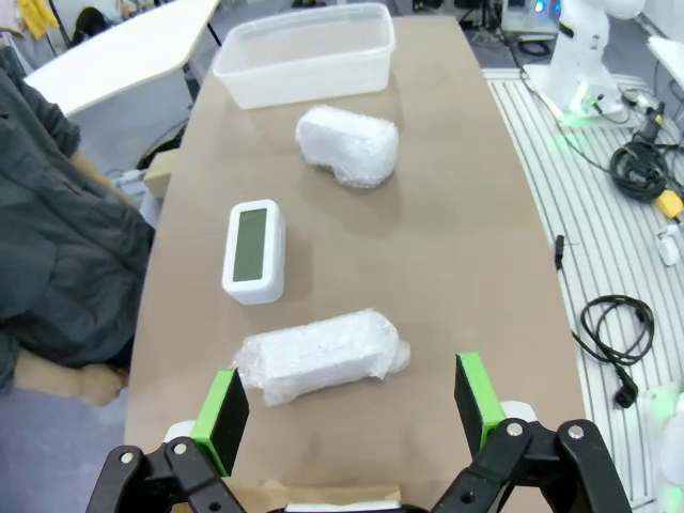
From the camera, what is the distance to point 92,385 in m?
0.581

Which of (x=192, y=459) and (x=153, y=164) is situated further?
(x=153, y=164)

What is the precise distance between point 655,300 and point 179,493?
766mm

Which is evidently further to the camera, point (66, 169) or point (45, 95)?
point (45, 95)

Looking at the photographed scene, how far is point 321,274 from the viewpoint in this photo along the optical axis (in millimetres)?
517

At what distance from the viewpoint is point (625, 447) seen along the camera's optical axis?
0.448 meters

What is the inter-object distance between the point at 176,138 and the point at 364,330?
212.3 centimetres

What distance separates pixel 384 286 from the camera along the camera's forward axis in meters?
0.495

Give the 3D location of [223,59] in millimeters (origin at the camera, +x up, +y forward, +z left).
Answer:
(389, 646, 231)

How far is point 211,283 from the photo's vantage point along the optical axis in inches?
21.00

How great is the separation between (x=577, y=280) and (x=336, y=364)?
1.539 ft

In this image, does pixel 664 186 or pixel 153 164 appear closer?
pixel 664 186

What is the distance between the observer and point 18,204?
1.354 feet

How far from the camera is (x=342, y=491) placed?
0.381 metres

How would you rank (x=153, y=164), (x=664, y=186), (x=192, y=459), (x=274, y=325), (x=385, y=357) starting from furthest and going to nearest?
(x=153, y=164), (x=664, y=186), (x=274, y=325), (x=385, y=357), (x=192, y=459)

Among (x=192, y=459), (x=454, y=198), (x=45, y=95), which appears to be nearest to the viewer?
(x=192, y=459)

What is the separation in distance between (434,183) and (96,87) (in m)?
1.046

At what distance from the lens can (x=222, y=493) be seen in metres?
0.076

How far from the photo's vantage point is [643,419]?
457mm

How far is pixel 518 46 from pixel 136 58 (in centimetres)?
221.2

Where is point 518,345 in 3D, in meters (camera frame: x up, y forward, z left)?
(-0.101, 0.433, -0.211)

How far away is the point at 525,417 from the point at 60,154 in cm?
70.2

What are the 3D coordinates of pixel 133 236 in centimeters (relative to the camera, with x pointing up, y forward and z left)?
(4.9, 64.9, 39.5)
